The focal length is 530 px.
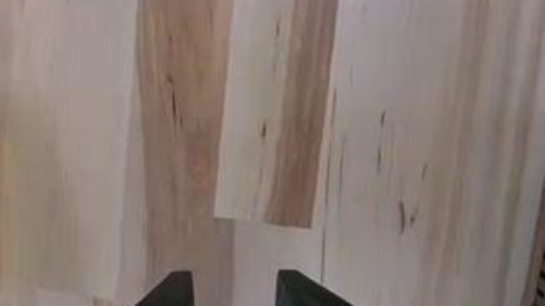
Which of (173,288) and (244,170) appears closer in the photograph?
(173,288)

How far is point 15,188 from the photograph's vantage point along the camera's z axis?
0.249 m

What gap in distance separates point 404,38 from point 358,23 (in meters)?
0.019

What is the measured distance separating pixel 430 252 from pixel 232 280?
0.281 feet

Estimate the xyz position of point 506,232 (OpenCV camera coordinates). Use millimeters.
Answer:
(94, 33, 231)

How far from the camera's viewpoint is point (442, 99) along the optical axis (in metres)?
0.232

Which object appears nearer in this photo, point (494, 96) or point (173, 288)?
point (173, 288)

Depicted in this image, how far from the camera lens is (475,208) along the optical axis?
23.2 centimetres

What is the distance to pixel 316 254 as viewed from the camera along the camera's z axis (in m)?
0.238

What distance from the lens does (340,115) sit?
0.235 meters

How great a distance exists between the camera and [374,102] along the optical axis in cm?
23.4

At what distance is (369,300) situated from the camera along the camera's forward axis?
23.6 cm

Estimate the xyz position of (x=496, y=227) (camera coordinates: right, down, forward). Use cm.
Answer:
(9.0, 3.1, 23.1)

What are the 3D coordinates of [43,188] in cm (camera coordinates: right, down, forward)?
(-11.2, 1.7, 24.8)

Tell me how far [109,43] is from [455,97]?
0.151 m

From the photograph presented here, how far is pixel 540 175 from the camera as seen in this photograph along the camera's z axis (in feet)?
0.753

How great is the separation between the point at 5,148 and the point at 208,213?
0.107m

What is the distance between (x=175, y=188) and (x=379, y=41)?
10.7 cm

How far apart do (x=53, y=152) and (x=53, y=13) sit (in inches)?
2.56

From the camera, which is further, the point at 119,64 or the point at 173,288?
the point at 119,64

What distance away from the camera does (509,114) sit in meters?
0.230
